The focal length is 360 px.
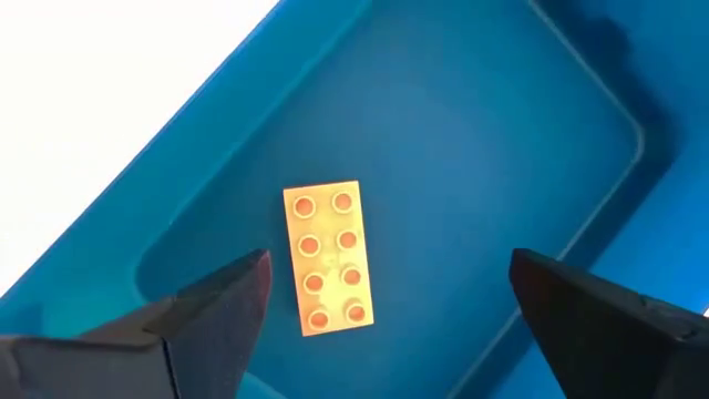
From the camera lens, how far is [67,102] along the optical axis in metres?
0.15

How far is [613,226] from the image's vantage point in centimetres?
17.7

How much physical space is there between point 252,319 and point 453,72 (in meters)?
0.15

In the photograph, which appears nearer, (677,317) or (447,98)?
(677,317)

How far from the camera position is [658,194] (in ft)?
0.56

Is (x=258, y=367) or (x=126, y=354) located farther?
(x=258, y=367)

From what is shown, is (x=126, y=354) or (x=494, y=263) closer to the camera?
(x=126, y=354)

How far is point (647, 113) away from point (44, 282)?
26.2 cm

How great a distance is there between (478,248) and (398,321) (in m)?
0.05

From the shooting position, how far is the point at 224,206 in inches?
6.27

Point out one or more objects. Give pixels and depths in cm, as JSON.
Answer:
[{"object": "orange brick", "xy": [329, 257], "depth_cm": 14.8}]

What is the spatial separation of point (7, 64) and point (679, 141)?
303 millimetres

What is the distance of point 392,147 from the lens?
0.17 m

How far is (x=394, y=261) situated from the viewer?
0.17 m

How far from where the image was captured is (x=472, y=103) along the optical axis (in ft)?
0.59

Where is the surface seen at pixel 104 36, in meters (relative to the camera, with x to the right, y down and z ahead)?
(-0.105, -0.069, 0.148)

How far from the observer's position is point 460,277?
18.0 cm

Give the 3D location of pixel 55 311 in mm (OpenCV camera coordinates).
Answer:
(-90, 33, 106)
